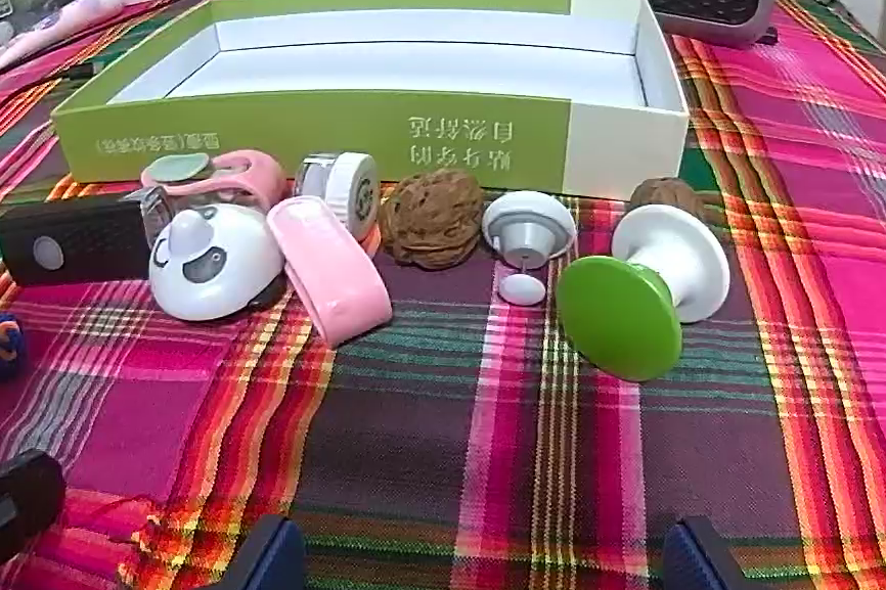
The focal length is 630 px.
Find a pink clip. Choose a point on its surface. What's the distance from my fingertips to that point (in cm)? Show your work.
Where the fingertips would meet: pixel (483, 539), depth: about 12.9 cm
Pink clip: pixel (338, 282), depth: about 14.4 cm
Forward = object depth - fingertip depth = 14.4 - 12.9 = 1.5 cm
Right of the fingertips: about -3.4 cm
Down from the fingertips: about -5.6 cm
Straight-line distance = sqrt(forward^2 + right^2 + down^2) = sqrt(1.5^2 + (-3.4)^2 + (-5.6)^2) = 6.7 cm
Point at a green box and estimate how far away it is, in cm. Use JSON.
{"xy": [445, 92], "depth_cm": 18.0}
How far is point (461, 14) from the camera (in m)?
0.287
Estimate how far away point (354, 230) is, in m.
0.181
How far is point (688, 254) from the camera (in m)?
0.145
